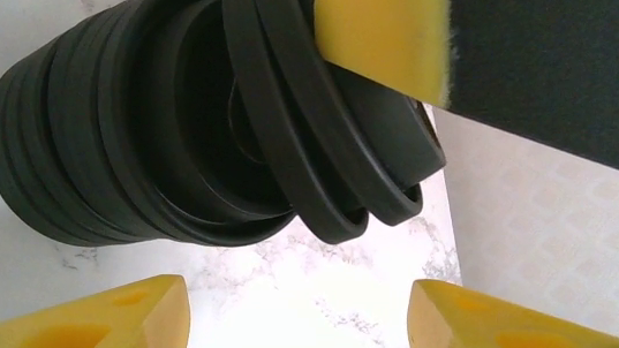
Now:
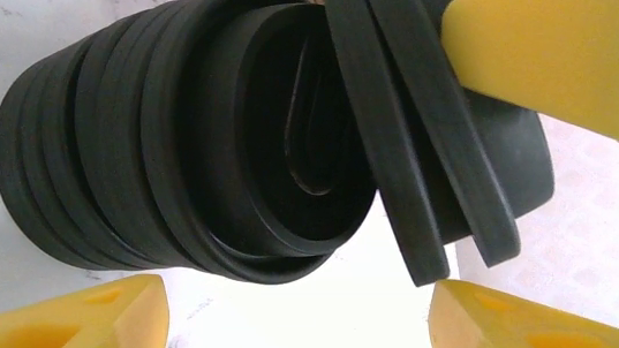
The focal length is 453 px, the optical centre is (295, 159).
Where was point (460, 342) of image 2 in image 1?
on the gripper
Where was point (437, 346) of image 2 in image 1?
on the gripper
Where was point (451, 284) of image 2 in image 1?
on the gripper
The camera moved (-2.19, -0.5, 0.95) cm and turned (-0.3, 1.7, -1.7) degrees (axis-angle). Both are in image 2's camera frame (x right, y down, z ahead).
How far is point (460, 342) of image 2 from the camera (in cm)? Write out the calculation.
In image 1: it moves with the camera, so can't triangulate
Depth by eye ≈ 7.8 cm
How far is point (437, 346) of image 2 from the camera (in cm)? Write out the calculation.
In image 1: it moves with the camera, so can't triangulate
Depth by eye ≈ 9.1 cm
